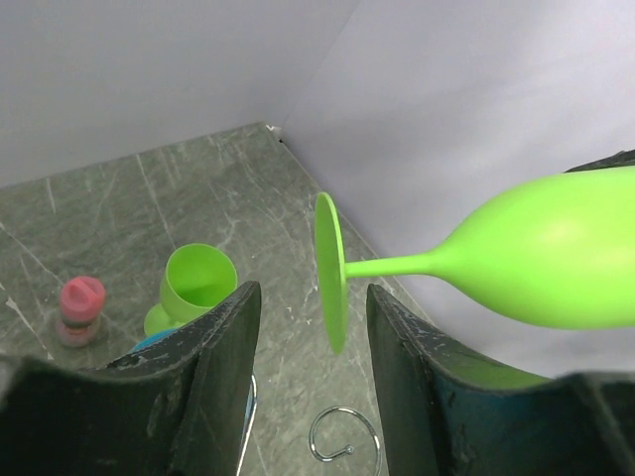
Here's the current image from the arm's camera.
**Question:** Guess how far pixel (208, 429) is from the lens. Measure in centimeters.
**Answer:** 8.6

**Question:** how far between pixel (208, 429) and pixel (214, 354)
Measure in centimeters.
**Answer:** 1.6

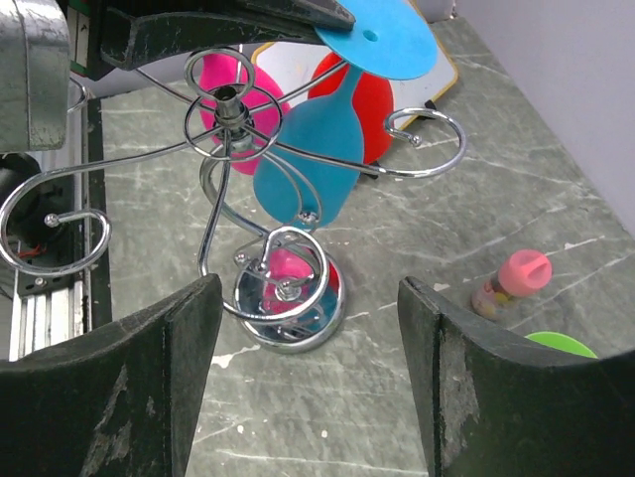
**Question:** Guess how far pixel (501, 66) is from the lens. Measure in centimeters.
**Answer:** 69.5

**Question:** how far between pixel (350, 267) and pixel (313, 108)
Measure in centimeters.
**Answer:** 29.4

